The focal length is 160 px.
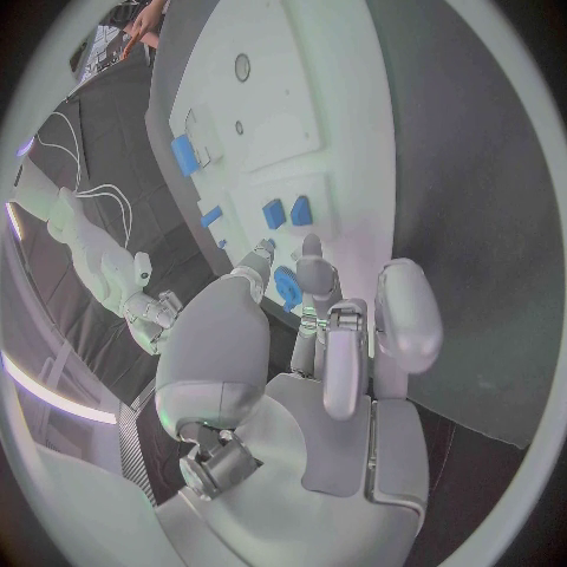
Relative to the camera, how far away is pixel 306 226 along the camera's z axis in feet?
0.518

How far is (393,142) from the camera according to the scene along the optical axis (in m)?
0.071

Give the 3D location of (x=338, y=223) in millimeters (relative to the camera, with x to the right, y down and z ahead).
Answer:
(47, -45, 136)

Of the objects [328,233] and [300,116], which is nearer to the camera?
[300,116]

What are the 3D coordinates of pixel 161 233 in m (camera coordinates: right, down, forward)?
(-0.934, -0.312, 0.959)

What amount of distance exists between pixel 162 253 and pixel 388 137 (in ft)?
4.323

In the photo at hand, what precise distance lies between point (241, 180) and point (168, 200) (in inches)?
51.07

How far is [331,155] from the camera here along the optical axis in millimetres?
104

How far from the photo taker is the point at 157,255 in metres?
0.929

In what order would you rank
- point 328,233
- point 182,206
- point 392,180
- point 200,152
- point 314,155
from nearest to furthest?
point 392,180 < point 314,155 < point 328,233 < point 200,152 < point 182,206

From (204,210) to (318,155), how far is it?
30.9 cm

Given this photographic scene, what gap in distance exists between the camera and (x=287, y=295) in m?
0.242

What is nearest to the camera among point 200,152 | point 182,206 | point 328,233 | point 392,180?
point 392,180

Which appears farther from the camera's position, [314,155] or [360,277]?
[360,277]

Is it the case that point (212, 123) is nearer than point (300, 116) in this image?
No

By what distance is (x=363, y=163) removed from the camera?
0.092m

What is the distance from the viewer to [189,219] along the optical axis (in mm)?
521

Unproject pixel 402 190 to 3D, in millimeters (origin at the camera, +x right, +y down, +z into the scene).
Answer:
(83, -54, 89)

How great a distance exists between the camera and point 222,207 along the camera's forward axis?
265 millimetres

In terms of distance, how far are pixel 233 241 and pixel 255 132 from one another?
0.675 feet

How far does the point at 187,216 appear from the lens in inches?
20.77

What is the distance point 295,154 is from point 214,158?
13.8 centimetres

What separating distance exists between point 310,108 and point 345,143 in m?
0.033
